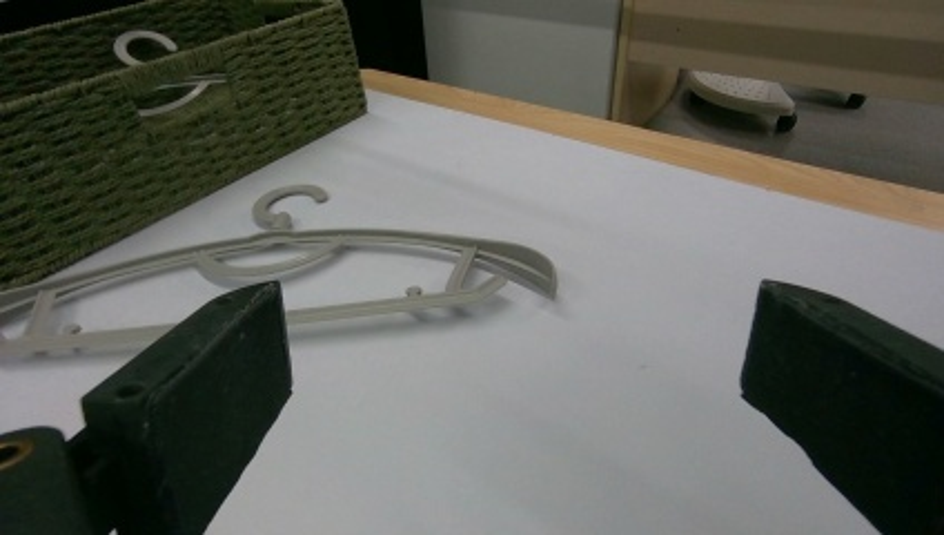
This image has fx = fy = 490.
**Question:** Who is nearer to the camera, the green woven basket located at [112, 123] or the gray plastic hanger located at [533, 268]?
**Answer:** gray plastic hanger

